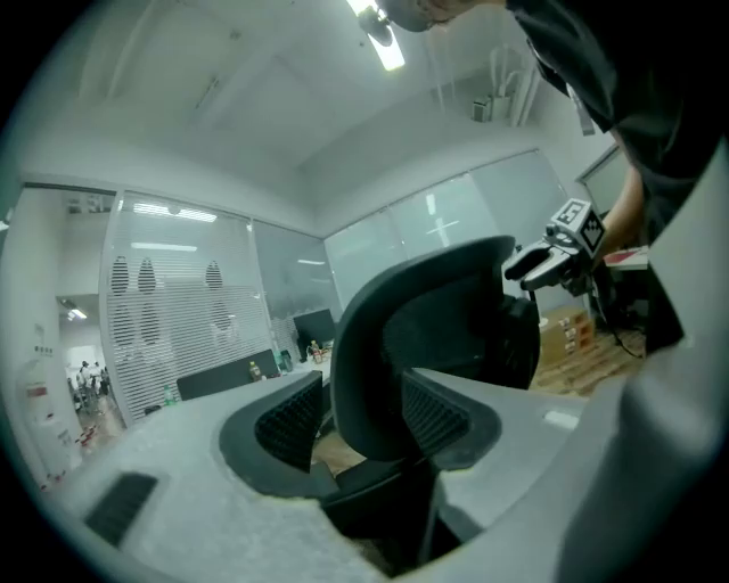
Please report the distance between the lens and the spot at (300, 235).
Options: 5ft | 7ft
7ft
Please report the distance between the lens and the spot at (443, 214).
Options: 10ft | 6ft | 17ft
6ft
Please report the distance between the lens and the spot at (360, 158).
Options: 2ft | 7ft | 4ft
7ft
Please report the distance between the lens and the spot at (433, 241). A rough figure will do.
7ft
Please report the distance between the lens and the spot at (271, 218).
Options: 3ft | 1ft | 6ft | 2ft
6ft
Please report the distance between the lens and the spot at (262, 141).
Options: 26ft | 56ft | 12ft | 6ft
6ft
